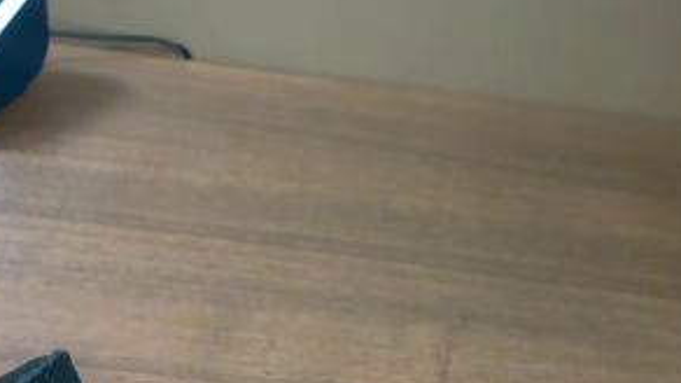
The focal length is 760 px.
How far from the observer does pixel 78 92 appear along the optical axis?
56.5 centimetres

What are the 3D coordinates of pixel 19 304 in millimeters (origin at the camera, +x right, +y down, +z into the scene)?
(-145, 51, 378)

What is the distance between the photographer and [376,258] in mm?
432

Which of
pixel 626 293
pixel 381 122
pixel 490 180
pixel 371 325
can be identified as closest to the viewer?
pixel 371 325

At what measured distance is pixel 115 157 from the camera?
1.628 ft

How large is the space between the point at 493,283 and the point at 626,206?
0.478 feet

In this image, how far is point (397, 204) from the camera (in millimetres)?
482

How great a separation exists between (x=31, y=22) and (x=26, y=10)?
1.4 centimetres

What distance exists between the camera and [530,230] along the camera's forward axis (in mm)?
469

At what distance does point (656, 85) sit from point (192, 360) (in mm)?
464

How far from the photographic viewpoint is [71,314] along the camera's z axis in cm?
37.6

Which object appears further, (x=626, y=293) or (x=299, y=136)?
(x=299, y=136)

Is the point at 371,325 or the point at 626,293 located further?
the point at 626,293

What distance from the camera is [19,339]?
359 millimetres

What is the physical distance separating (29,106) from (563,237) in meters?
0.37

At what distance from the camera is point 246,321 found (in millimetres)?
381

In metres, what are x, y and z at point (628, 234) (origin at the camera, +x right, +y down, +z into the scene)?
(0.188, 0.029, 0.478)

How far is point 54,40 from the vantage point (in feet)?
2.08

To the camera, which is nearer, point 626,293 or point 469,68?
point 626,293

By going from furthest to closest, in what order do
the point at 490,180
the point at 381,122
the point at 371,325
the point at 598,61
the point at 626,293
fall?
1. the point at 598,61
2. the point at 381,122
3. the point at 490,180
4. the point at 626,293
5. the point at 371,325

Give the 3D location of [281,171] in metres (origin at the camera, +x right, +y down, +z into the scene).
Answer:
(-0.037, -0.014, 0.502)

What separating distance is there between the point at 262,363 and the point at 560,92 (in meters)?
0.39

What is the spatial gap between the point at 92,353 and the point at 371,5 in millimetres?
360
